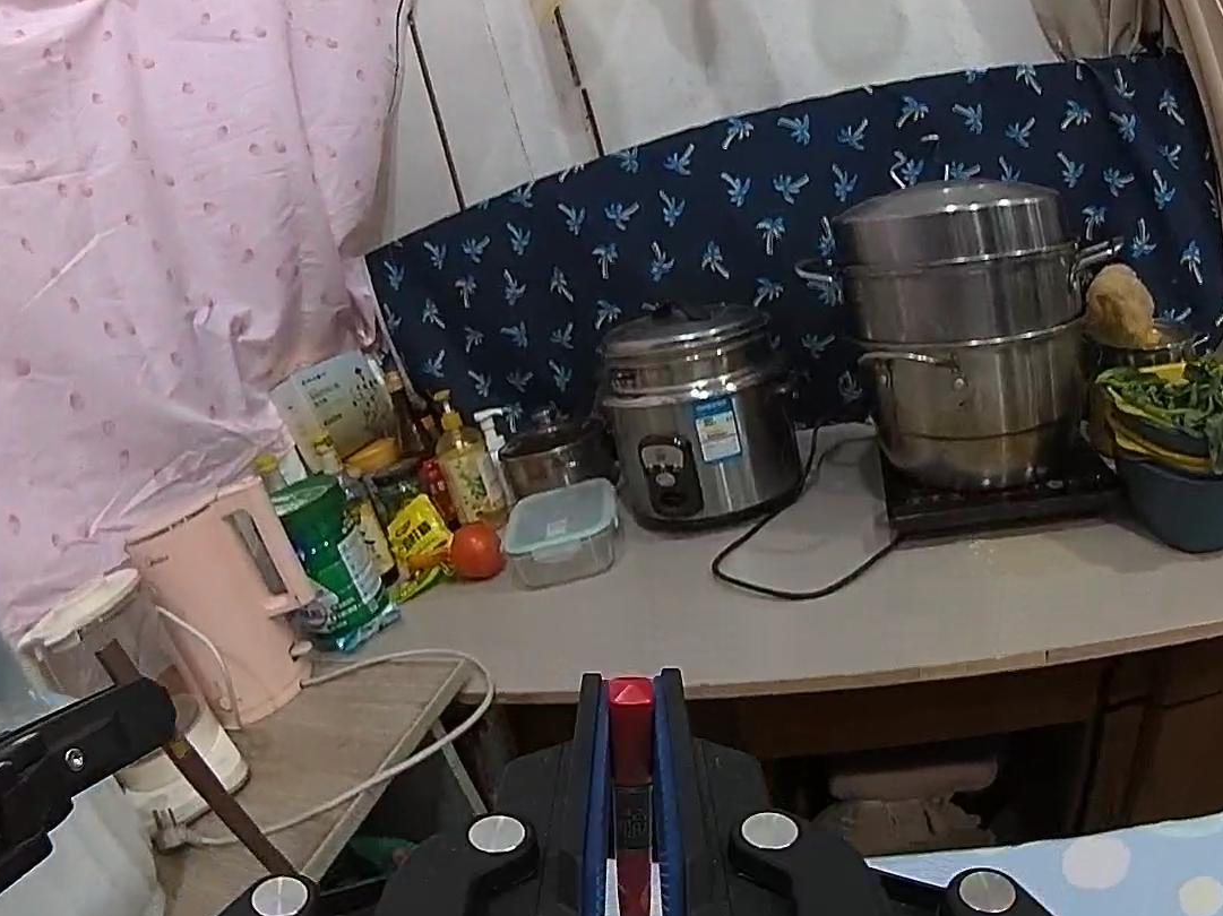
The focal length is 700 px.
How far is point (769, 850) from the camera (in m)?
0.071
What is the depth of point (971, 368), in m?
0.642
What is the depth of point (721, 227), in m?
0.993
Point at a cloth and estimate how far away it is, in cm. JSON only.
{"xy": [190, 123], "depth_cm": 77.7}
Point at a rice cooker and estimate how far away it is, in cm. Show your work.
Pixel: (694, 398)
Endpoints: (685, 310), (710, 522)
Apparent size = √((710 - 685)² + (522 - 310)²) = 213 px
Actual size ≈ 27.1 cm
Depth = focal length × actual size / apparent size = 700 × 27.1 / 213 = 89.1 cm
